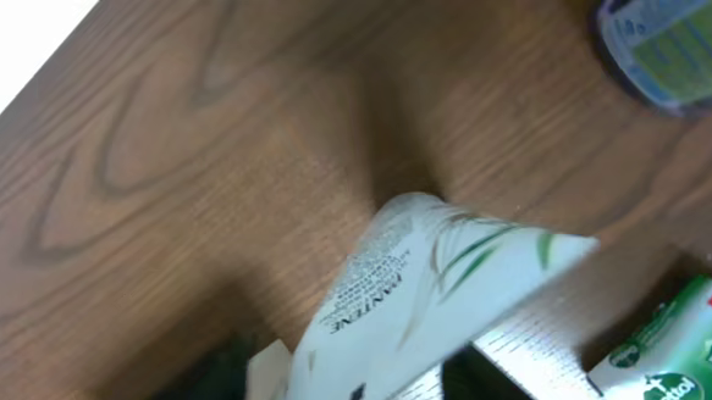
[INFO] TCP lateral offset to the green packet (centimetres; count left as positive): -16.8
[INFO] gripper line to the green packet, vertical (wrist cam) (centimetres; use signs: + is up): -9.0
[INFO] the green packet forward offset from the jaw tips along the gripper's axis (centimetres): 8.1
